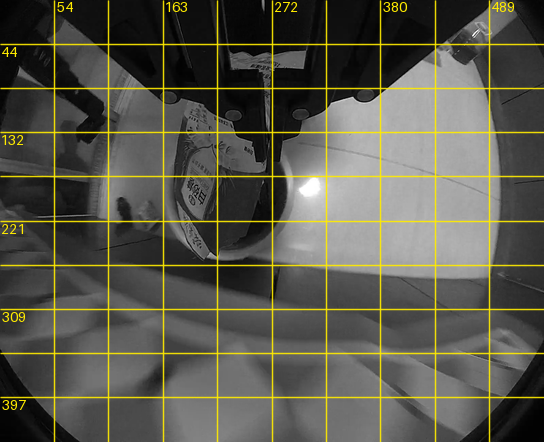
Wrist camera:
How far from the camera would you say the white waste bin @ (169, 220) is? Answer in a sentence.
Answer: The white waste bin @ (169, 220) lies at roughly 39.3 cm from the camera.
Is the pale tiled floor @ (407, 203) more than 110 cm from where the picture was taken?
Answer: nope
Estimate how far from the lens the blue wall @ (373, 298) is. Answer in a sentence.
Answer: From the viewpoint of this photo, the blue wall @ (373, 298) is 34.1 cm away.
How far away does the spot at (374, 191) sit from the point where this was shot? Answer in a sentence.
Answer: The scene depth at the spot at (374, 191) is 62.5 cm.
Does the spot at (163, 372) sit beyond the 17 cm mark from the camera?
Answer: nope
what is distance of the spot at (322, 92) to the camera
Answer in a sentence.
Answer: The z-distance from the camera to the spot at (322, 92) is 6.6 cm.
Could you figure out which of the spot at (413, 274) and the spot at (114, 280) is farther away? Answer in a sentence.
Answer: Of the spot at (413, 274) and the spot at (114, 280), the one sitting further away is the spot at (413, 274).
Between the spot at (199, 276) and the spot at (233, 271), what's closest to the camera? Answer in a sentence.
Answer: For the spot at (199, 276) versus the spot at (233, 271), closer to the camera is the spot at (199, 276).
